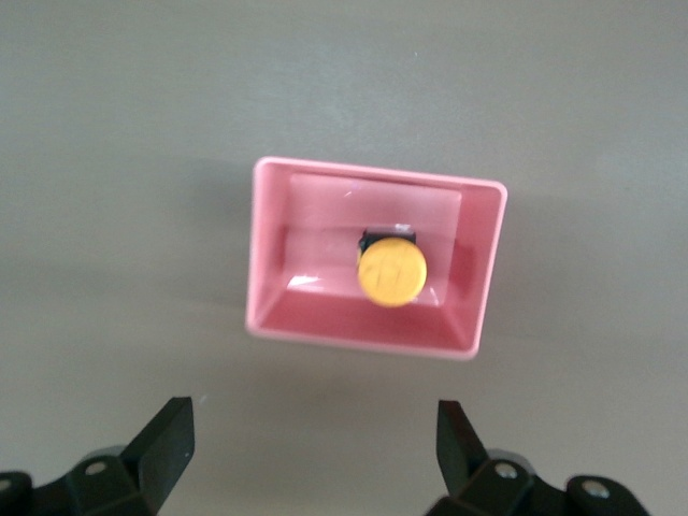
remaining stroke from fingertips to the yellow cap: 8.0cm
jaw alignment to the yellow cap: Right: 3.8cm; up: 4.5cm
